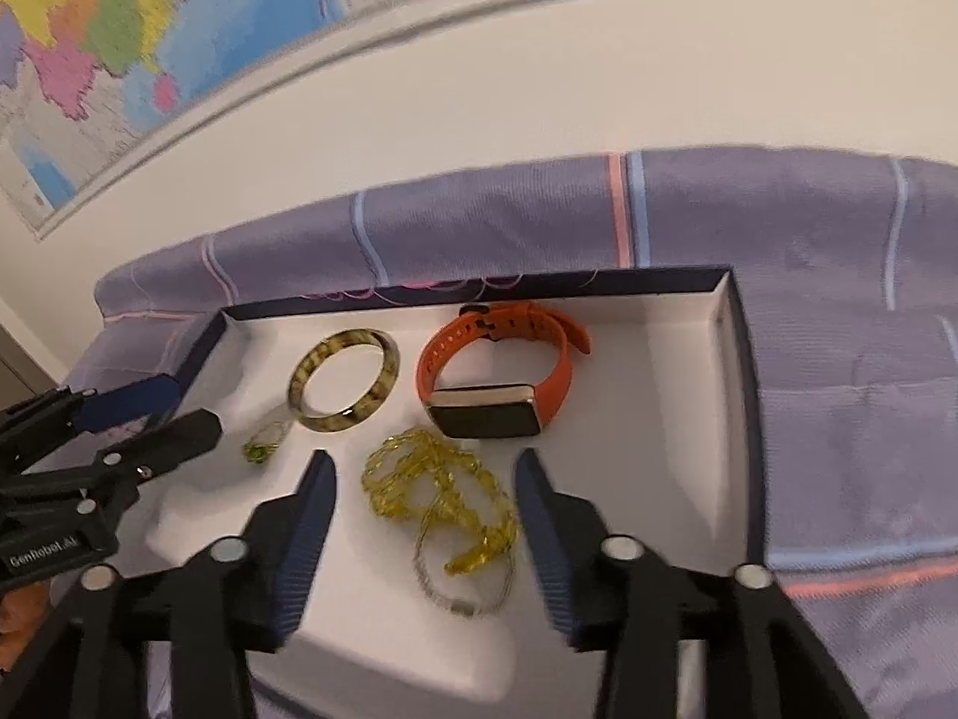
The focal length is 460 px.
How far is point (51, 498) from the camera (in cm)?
11.2
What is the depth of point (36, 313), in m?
0.901
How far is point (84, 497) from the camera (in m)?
0.117
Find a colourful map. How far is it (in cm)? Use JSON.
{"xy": [103, 16], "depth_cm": 22.7}
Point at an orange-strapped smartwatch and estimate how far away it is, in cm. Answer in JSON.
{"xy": [475, 410], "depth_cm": 17.1}
